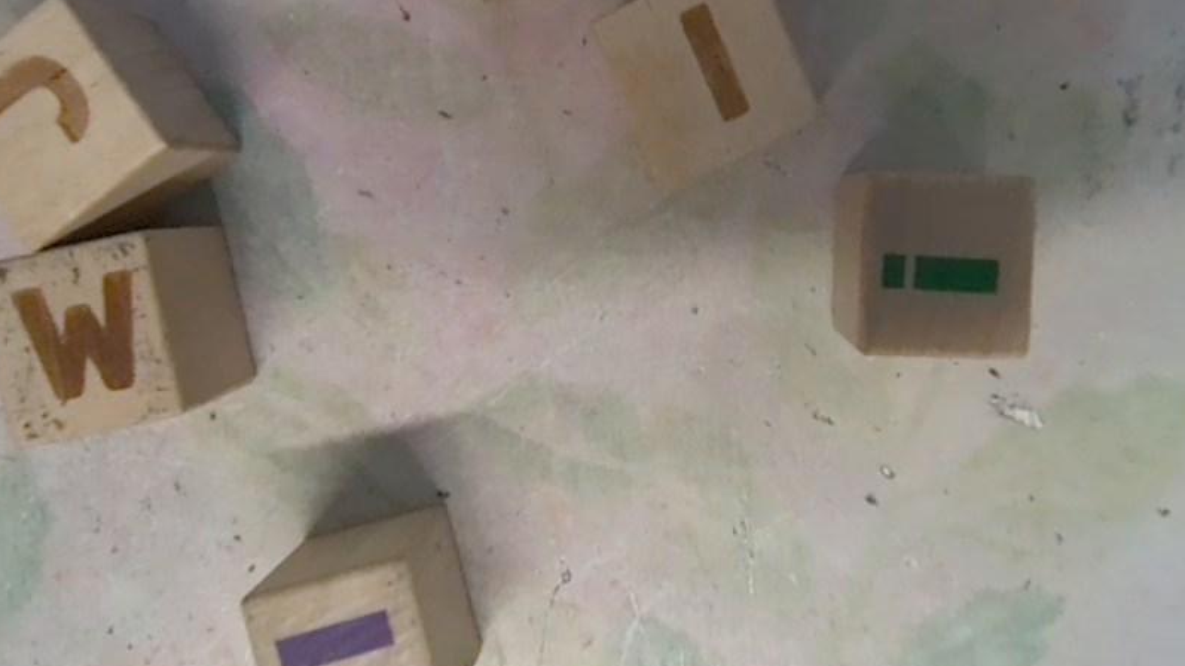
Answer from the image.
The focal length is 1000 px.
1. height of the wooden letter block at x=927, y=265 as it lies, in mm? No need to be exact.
I'd say 30 millimeters.
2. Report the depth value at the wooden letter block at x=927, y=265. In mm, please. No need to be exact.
Around 172 millimeters.
